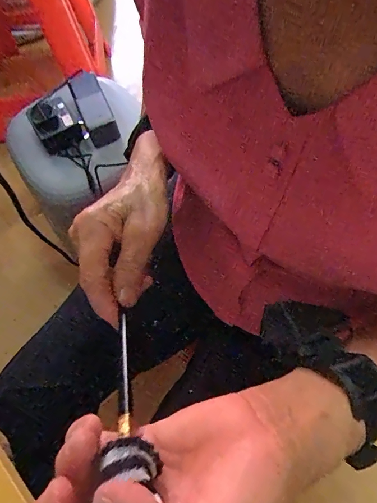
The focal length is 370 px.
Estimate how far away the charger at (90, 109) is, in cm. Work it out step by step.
Edges: (78, 72), (109, 144)
Actual size ≈ 13.9 cm
Size in the image = √((109 − 78)² + (144 − 72)²) = 78 px
Distance = focal length × actual size / size in the image = 370 × 13.9 / 78 = 65.9 cm
